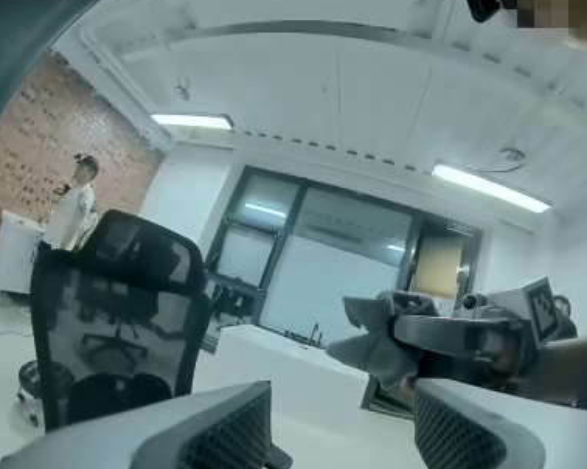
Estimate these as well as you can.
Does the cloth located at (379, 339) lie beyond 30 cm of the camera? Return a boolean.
False
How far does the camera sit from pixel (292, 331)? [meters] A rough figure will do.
2.87 m, roughly.
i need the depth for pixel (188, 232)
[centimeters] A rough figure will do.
Estimated at 324 cm.
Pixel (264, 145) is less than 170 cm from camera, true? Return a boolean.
False
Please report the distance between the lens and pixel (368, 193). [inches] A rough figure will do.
Maybe 122 in.
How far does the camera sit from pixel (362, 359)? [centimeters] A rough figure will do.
It's 17 cm away.
